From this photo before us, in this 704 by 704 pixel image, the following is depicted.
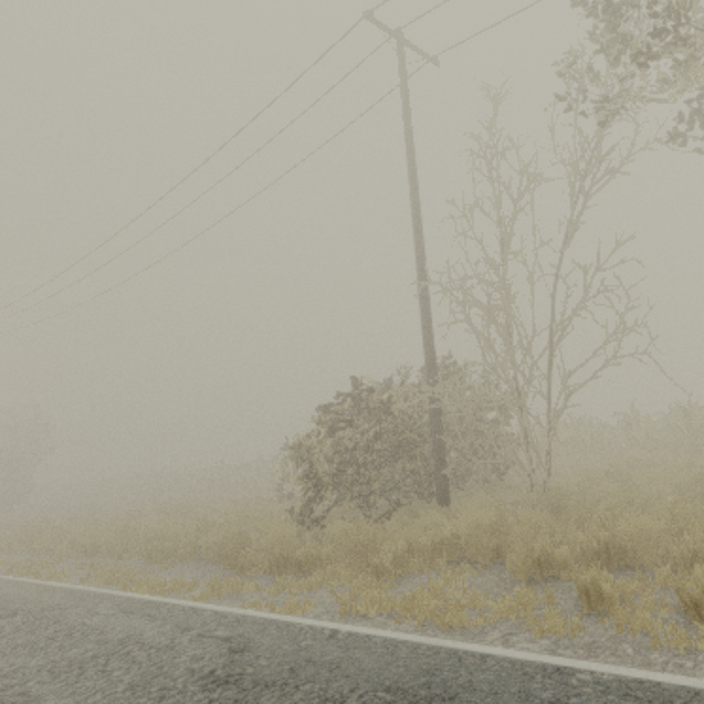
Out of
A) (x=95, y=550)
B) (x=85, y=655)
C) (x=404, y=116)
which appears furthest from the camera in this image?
(x=95, y=550)

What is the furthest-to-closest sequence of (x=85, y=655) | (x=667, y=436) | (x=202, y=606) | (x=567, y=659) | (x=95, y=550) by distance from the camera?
(x=667, y=436) → (x=95, y=550) → (x=202, y=606) → (x=85, y=655) → (x=567, y=659)

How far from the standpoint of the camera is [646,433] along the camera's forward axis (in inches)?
741

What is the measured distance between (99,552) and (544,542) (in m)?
12.9

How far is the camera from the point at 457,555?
9536 millimetres

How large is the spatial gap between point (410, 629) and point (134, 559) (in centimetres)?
1005

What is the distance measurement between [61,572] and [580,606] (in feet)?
36.4

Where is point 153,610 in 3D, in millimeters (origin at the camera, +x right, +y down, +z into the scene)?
(-2294, 3028, 8329)

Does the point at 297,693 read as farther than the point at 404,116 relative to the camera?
No

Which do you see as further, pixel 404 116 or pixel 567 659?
pixel 404 116

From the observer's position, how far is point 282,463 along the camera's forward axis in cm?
2120

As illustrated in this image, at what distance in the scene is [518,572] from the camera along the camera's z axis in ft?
23.9

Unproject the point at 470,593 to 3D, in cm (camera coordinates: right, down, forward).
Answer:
(133, 248, 672)

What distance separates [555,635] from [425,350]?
8.50m

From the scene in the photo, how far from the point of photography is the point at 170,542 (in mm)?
13984

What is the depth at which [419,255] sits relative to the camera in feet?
45.8

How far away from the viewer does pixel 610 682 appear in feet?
13.1

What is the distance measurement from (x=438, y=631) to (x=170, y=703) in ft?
7.89

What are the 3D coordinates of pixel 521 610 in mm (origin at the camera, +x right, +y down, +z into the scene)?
(1766, 2525, 6335)

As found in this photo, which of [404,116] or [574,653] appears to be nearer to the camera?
[574,653]

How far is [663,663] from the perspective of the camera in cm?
446

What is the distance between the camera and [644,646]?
16.1 ft

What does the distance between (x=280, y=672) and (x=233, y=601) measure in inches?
153
